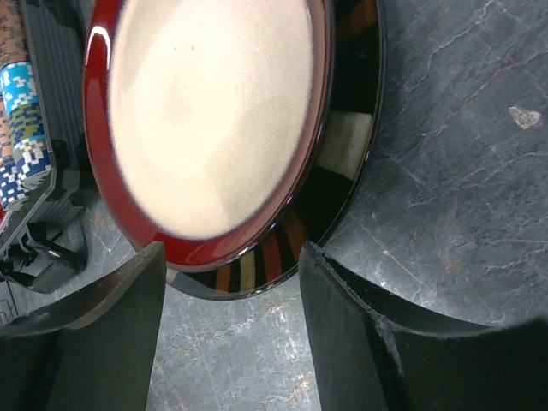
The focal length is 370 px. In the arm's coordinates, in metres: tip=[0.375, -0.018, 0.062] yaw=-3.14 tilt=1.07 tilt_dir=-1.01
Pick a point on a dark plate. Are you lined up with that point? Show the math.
Dark plate: at (264, 267)
Where the gripper would land if it went straight down: (266, 242)
Error right in the image ≈ -0.011 m
Error up in the image ≈ -0.014 m
Image right, in the arm's axes = (cos(yaw), sin(yaw)) = (cos(-3.14), sin(-3.14)) = (-1.000, -0.002)
Image up, in the arm's axes = (-sin(yaw), cos(yaw)) = (0.002, -1.000)
Move = error right * image right + error up * image up = -0.011 * (-1.000, -0.002) + (-0.014) * (0.002, -1.000) = (0.011, 0.014) m
Target = tip + move = (0.375, -0.018) + (0.011, 0.014) = (0.386, -0.004) m
Distance to move = sqrt(0.011^2 + 0.014^2) = 0.018 m
Lined up (within 0.02 m)? 0.018 < 0.02, so yes
